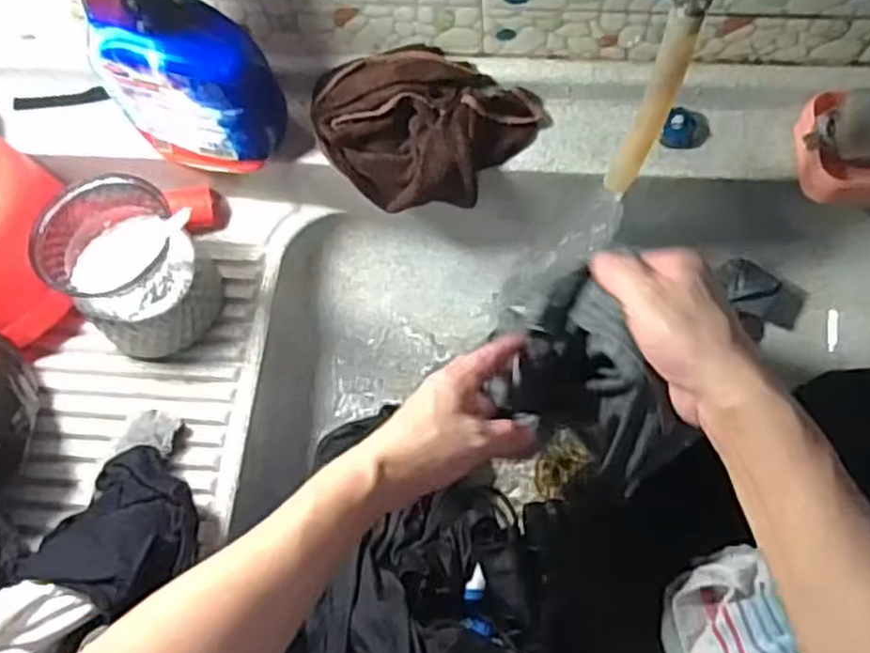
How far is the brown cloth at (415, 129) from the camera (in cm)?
62.4
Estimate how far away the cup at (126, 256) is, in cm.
60.7
